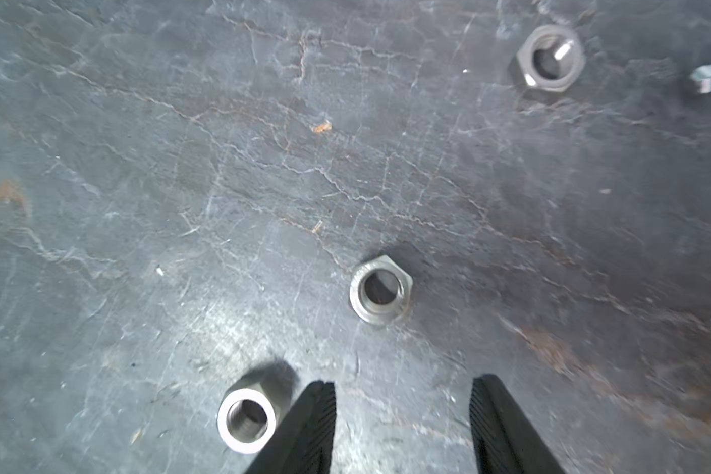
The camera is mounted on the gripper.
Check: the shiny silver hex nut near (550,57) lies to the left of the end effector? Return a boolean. false
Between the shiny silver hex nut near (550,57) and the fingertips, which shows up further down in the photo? the fingertips
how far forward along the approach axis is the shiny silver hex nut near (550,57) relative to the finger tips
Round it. 8 centimetres
